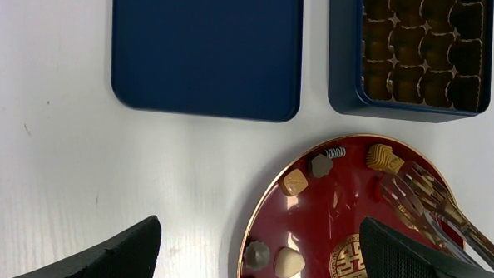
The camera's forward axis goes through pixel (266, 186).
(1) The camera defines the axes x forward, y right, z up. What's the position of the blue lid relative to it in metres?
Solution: [0.327, -0.066, 0.138]
